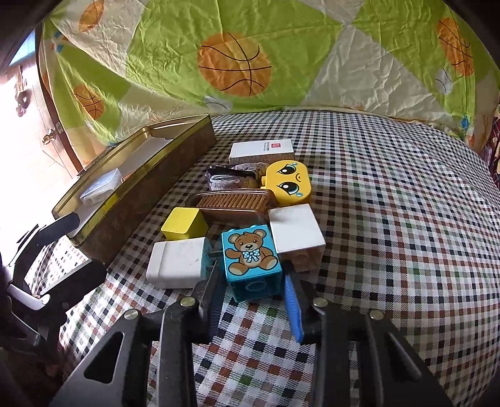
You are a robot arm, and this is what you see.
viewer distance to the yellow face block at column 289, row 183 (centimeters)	15.4
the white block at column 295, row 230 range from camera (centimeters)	12.0
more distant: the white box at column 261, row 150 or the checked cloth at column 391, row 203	white box
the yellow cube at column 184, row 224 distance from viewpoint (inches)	5.9
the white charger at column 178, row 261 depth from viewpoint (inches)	5.1
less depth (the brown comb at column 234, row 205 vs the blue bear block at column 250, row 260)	blue bear block
